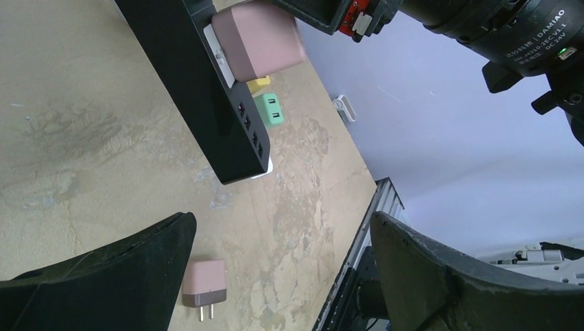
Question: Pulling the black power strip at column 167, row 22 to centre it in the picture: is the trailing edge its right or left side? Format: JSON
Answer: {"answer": "left"}

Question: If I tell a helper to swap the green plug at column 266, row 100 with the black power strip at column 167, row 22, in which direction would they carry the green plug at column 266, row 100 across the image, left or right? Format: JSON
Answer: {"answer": "left"}

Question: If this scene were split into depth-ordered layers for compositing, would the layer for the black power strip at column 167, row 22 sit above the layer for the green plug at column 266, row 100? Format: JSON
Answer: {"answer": "yes"}

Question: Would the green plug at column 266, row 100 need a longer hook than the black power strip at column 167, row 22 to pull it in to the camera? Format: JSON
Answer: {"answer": "yes"}

